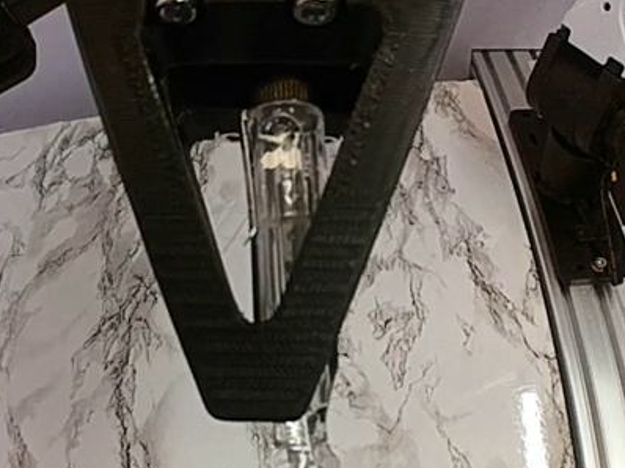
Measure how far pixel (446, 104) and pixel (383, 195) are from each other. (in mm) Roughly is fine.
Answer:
488 mm.
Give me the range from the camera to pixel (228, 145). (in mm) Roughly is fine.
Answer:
527 mm.
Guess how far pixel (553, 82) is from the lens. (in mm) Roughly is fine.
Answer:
343 mm.
